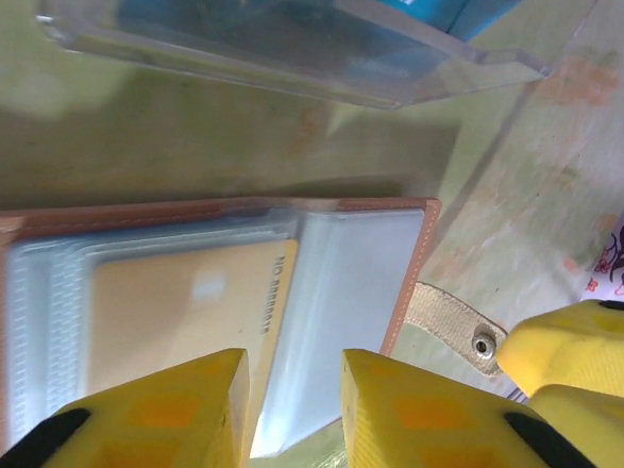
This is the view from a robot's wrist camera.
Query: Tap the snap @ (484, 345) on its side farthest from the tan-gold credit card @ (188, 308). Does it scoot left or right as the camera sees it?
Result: Left
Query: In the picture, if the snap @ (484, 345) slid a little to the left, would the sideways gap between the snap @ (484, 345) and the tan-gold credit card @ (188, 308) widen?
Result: No
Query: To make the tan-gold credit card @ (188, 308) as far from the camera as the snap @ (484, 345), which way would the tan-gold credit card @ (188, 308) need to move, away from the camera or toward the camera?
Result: Away from the camera
